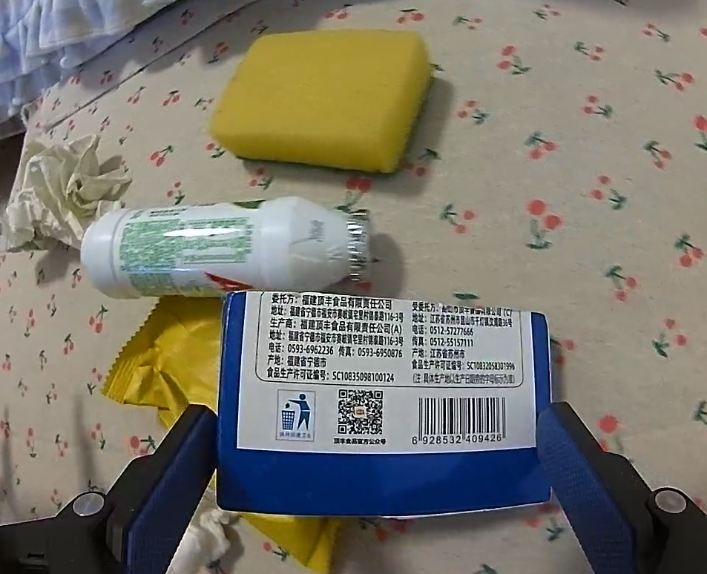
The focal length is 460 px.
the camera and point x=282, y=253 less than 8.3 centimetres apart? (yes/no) No
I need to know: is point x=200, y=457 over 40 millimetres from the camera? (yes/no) Yes
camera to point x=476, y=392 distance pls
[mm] 114 millimetres
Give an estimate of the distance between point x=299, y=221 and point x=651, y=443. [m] 0.138 metres
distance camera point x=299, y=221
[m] 0.150 metres
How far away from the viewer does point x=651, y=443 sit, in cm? 11.8 centimetres
